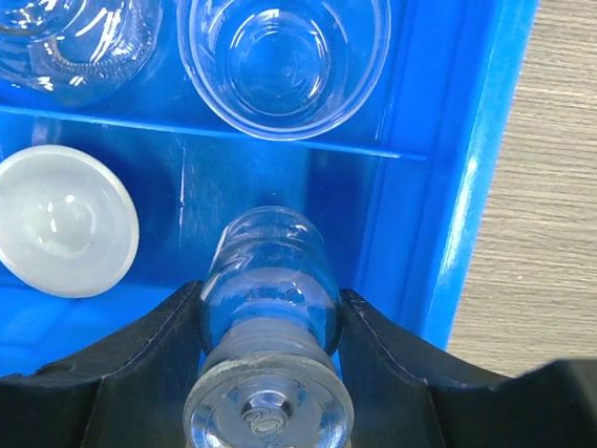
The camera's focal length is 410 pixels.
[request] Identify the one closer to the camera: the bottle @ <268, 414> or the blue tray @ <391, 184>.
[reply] bottle
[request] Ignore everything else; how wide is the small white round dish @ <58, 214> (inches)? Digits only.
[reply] 2.5
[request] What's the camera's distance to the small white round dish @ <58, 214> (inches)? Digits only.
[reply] 6.7
